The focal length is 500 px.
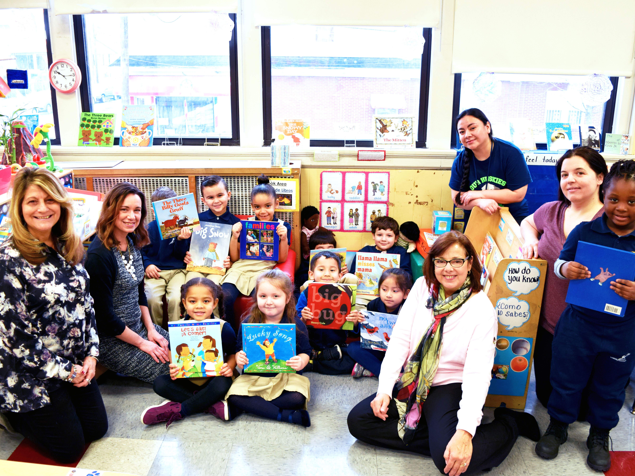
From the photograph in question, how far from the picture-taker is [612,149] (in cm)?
412

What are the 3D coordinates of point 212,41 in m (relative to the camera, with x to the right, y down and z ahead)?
(-0.87, -1.62, 4.07)

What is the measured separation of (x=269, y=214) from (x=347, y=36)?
5.45 ft

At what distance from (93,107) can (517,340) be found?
12.4 feet

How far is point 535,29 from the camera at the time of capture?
3861 millimetres

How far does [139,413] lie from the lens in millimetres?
2655

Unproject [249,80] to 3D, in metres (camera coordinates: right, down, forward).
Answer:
(-0.55, -1.29, 4.05)

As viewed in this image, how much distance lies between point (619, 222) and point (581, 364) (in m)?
0.67

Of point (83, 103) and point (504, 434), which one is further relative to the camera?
point (83, 103)

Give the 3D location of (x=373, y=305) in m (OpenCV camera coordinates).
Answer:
(0.35, 0.42, 3.10)

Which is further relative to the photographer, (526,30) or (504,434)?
(526,30)

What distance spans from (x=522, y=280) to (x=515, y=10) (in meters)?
2.45

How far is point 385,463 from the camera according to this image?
7.61ft

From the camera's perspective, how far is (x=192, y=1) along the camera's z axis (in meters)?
3.82

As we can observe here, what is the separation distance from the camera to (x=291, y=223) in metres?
3.85

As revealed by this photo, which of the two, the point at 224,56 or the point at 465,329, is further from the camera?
the point at 224,56

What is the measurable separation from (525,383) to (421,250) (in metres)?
1.35

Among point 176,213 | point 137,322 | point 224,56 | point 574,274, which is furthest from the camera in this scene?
point 224,56

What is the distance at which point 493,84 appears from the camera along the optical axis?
13.3 ft

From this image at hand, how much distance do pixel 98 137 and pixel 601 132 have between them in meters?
4.26

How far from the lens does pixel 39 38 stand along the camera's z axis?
13.5ft

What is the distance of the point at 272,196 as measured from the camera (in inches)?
138

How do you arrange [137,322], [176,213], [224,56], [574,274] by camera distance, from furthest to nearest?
1. [224,56]
2. [176,213]
3. [137,322]
4. [574,274]
